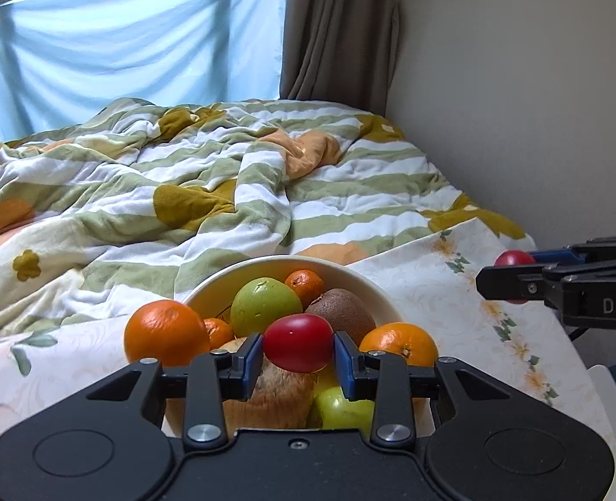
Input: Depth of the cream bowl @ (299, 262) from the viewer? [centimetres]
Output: Somewhere near 27.4 centimetres.
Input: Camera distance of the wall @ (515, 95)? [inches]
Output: That's 26.2 inches.
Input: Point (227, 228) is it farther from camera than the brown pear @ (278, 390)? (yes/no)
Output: yes
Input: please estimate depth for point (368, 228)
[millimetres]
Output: Somewhere near 591 millimetres.
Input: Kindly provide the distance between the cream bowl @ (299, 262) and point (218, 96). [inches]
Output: Somewhere around 47.9 inches.
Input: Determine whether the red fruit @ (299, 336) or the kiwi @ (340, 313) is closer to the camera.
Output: Pretty sure it's the red fruit.
